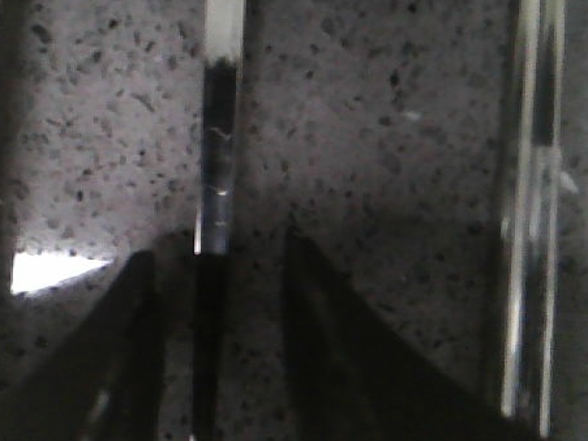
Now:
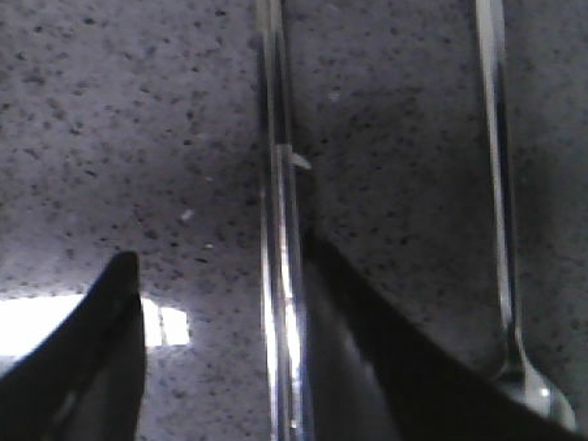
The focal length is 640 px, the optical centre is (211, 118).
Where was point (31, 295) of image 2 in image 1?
hidden
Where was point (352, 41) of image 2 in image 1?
out of view
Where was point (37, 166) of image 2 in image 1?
[149, 122]
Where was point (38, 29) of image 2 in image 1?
out of view
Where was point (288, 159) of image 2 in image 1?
[552, 173]
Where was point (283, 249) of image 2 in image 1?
[519, 313]
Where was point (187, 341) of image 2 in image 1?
hidden
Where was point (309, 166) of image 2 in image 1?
[577, 188]
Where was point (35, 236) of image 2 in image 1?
[132, 229]
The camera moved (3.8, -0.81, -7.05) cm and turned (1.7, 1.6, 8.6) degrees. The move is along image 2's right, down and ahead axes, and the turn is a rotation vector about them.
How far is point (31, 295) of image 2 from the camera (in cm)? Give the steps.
Match in image 1: hidden, so can't triangulate
Estimated depth ≈ 19.5 cm
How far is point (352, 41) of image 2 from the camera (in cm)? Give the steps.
Match in image 1: out of view, so can't triangulate
Estimated depth ≈ 19.8 cm
